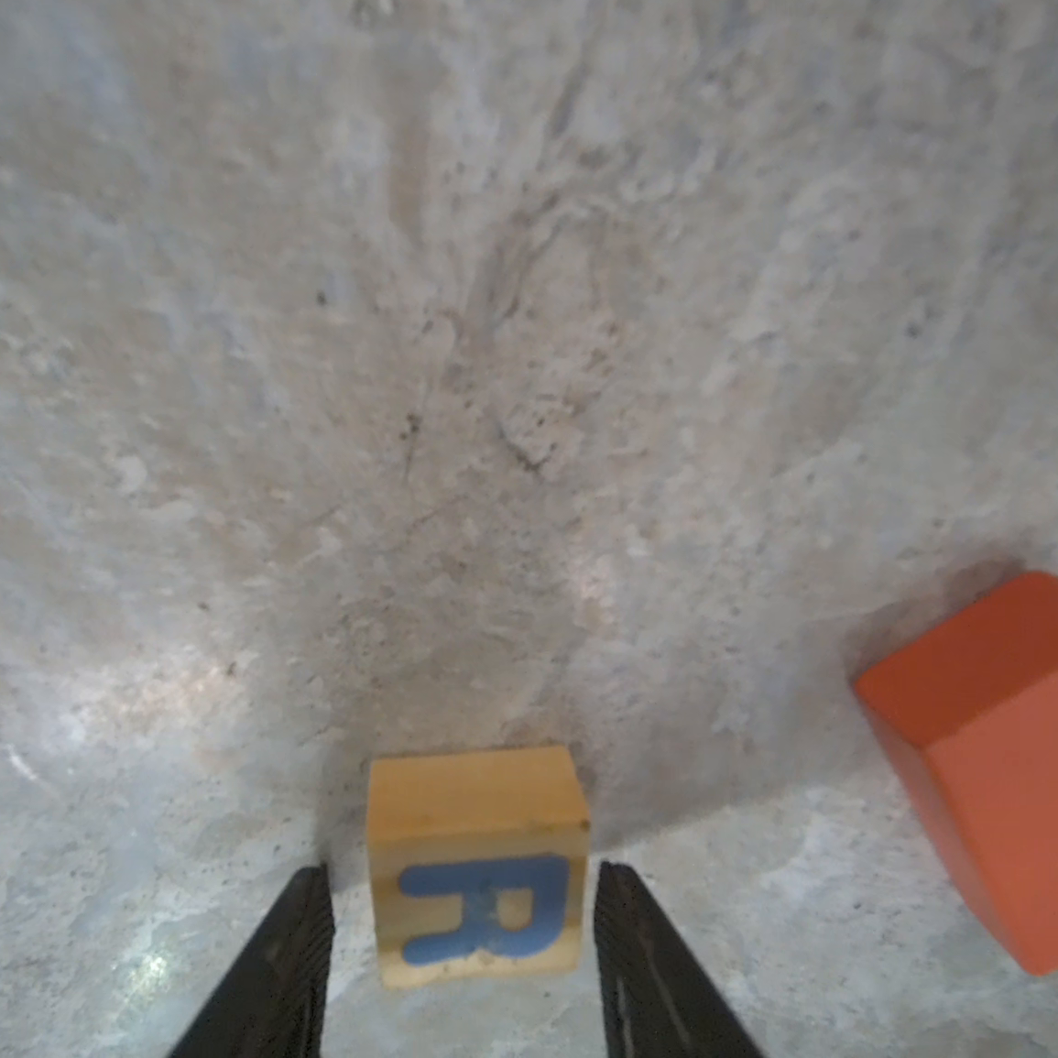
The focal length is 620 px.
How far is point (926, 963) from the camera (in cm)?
12.3
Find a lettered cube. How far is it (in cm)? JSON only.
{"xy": [476, 831], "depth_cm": 8.2}
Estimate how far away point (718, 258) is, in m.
0.07
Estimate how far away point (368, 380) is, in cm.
7.3
